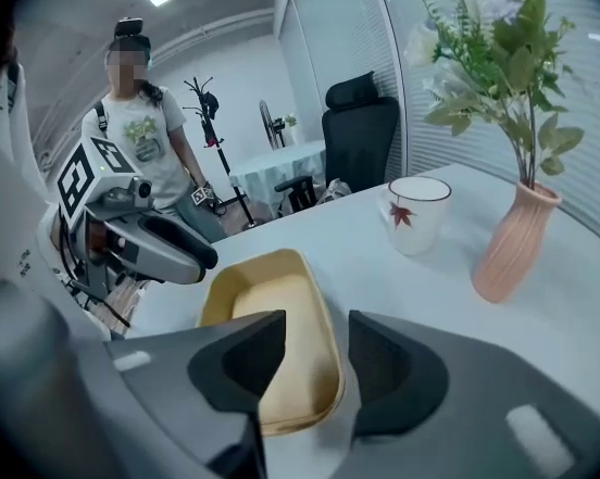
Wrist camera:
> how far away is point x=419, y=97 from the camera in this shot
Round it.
about 41 cm
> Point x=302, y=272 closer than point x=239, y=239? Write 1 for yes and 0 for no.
1
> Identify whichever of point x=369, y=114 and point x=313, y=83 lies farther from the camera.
point x=313, y=83
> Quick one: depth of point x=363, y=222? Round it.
about 29 cm
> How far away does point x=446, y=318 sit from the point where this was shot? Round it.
about 13 cm
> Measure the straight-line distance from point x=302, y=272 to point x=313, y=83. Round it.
about 188 cm
